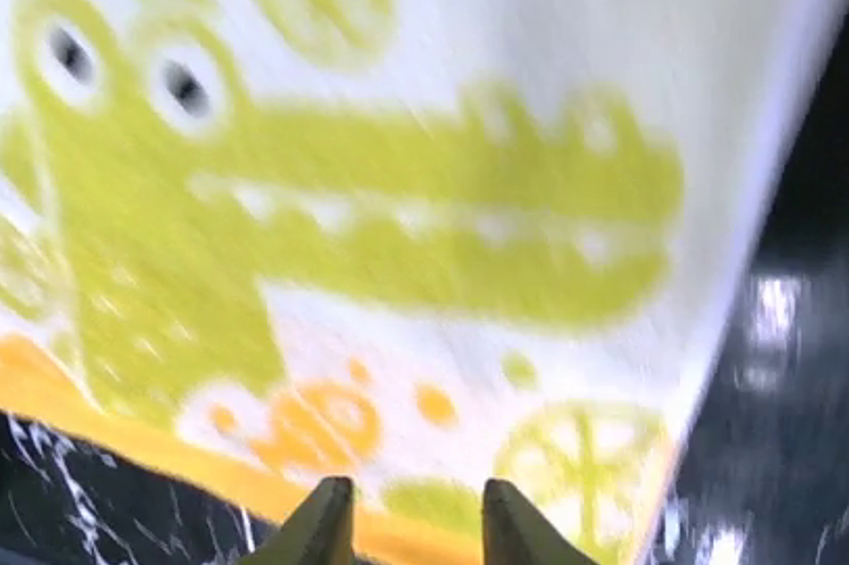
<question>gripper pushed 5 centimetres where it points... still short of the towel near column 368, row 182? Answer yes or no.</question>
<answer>Yes</answer>
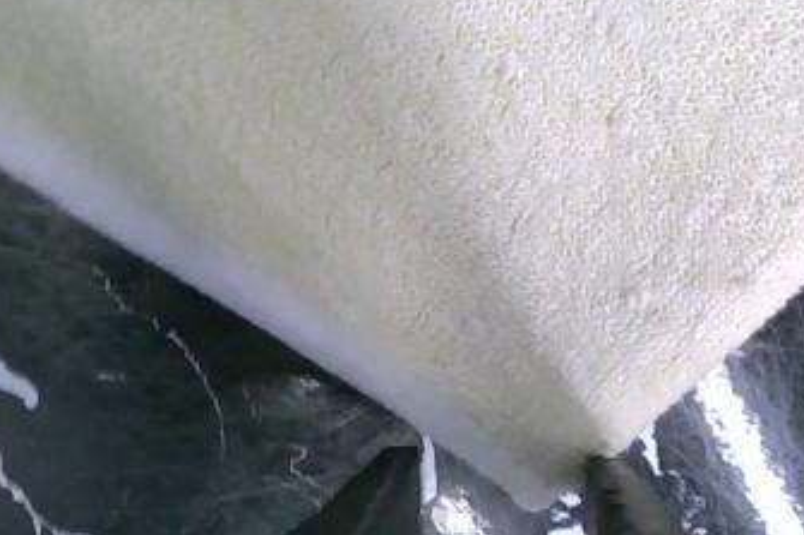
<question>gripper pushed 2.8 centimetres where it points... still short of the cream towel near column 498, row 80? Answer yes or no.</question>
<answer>No</answer>
